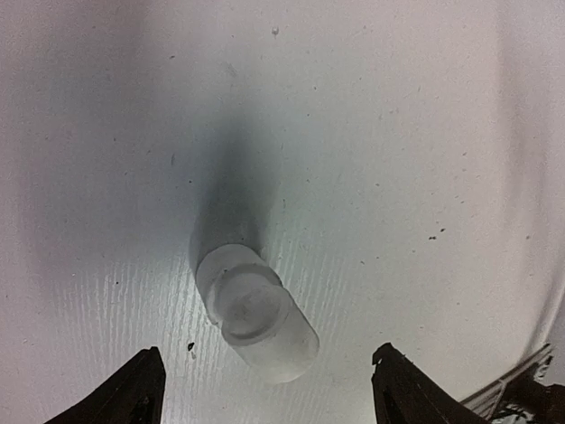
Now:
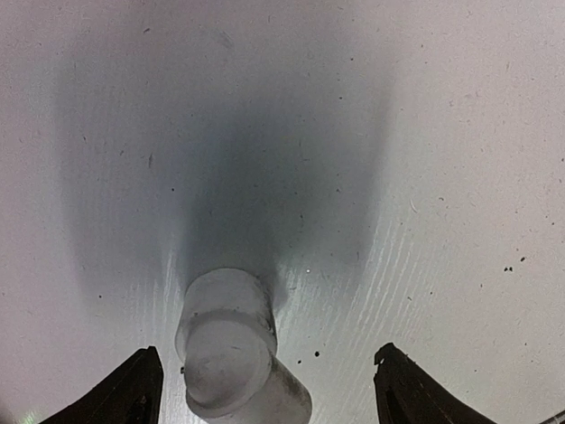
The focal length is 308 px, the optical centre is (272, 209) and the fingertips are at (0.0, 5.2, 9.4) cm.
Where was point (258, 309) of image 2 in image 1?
[267, 265]
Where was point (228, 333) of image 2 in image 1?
[255, 279]
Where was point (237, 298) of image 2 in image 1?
[251, 258]
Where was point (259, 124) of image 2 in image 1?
[256, 132]
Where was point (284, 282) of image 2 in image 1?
[273, 253]
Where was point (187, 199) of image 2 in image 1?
[201, 189]
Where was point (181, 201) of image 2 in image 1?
[197, 190]
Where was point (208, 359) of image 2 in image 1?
[250, 294]
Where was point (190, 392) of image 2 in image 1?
[237, 328]
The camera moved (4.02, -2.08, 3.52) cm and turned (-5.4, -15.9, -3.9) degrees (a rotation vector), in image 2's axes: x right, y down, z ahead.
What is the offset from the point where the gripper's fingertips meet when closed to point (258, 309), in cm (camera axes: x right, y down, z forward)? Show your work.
In image 1: (267, 265)
Lens distortion: small
With the camera's turn undone = (267, 265) rotated by (5.4, 15.9, 3.9) degrees = (351, 239)
Parallax in x = 351 - 258 = 93 px
Pixels from centre = 351 - 272 = 79 px
Depth = (focal length * move right - pixels from centre * move ahead) / parallax = (308 * 4.02 - 79 * 3.52) / 93 = (1238.16 - 278.08) / 93 = 960.08 / 93 = 10.3 cm
Right of the camera = (x - centre x) * depth / focal length = (258 - 272) * 10.3 / 308 = -0.5 cm
Down from the camera = (y - centre y) * depth / focal length = (309 - 209) * 10.3 / 308 = 3.3 cm
From the fingertips = (right, down, depth) - fingertips = (-0.5, 3.3, 10.3) - (0.0, 5.2, 9.4) = (-0.5, -1.9, 0.9) cm
Is that point where the fingertips would close? no
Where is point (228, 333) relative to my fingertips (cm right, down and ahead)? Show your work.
In image 1: (255, 279)
Lens distortion: small
With the camera's turn undone = (255, 279) rotated by (5.4, 15.9, 3.9) degrees = (337, 252)
Parallax in x = 337 - 228 = 109 px
Pixels from centre = 337 - 272 = 65 px
Depth = (focal length * move right - pixels from centre * move ahead) / parallax = (308 * 4.02 - 65 * 3.52) / 109 = (1238.16 - 228.8) / 109 = 1009.36 / 109 = 9.3 cm
Right of the camera ≈ -1.4 cm
Down from the camera ≈ 3.9 cm
From the fingertips = (right, down, depth) - fingertips = (-1.4, 3.9, 9.3) - (0.0, 5.2, 9.4) = (-1.4, -1.3, -0.1) cm
Is that point where the fingertips would close? maybe
